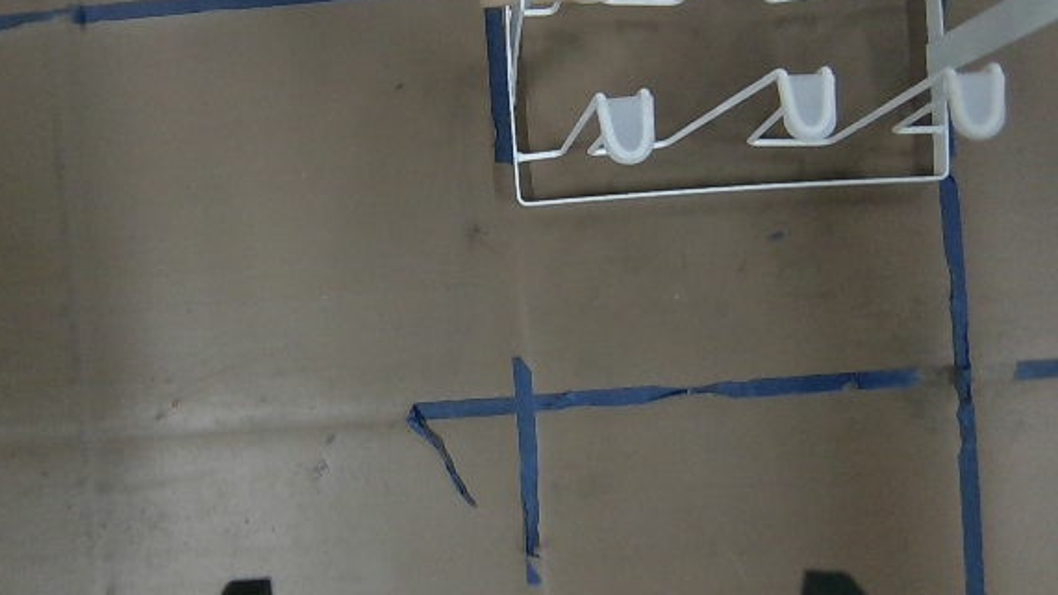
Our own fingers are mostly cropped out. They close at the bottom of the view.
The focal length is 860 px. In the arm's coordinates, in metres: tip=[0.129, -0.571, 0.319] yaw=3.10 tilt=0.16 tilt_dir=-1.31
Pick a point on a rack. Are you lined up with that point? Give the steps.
Rack: pixel (627, 126)
Going straight down, the gripper lands at: (522, 411)
Gap right in the image ≈ 0.040 m
Gap up in the image ≈ 0.121 m
Image right, in the arm's axes = (cos(yaw), sin(yaw)) = (cos(3.10), sin(3.10)) = (-0.999, 0.042)
Image up, in the arm's axes = (-sin(yaw), cos(yaw)) = (-0.042, -0.999)
Move = gap right × image right + gap up × image up = 0.040 × (-0.999, 0.042) + 0.121 × (-0.042, -0.999) = (-0.045, -0.119) m
Goal = tip + move = (0.129, -0.571) + (-0.045, -0.119) = (0.084, -0.690) m
Length of the move = √((-0.045)² + (-0.119)²) = 0.127 m
Lined up (within 0.02 m)? 0.127 ≥ 0.02, so no
